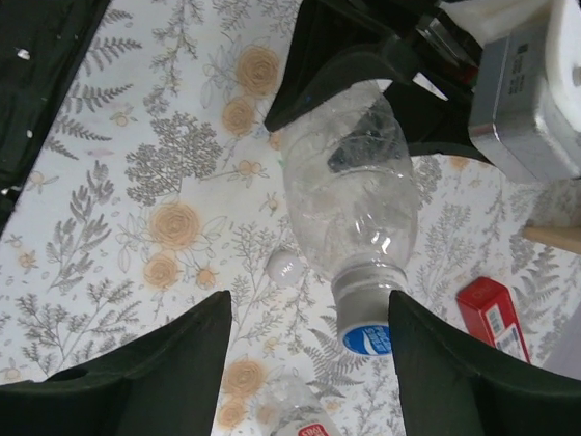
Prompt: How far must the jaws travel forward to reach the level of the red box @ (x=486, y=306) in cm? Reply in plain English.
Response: The approach depth from the fingertips to the red box @ (x=486, y=306) is about 17.0 centimeters.

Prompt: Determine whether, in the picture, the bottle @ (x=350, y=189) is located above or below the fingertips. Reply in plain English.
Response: In the picture, the bottle @ (x=350, y=189) is above the fingertips.

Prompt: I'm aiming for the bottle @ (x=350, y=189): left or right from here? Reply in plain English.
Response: With respect to the fingers, the bottle @ (x=350, y=189) is located on the right.

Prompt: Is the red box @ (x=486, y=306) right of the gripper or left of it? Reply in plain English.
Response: From the hand's current position, the red box @ (x=486, y=306) is to the right.

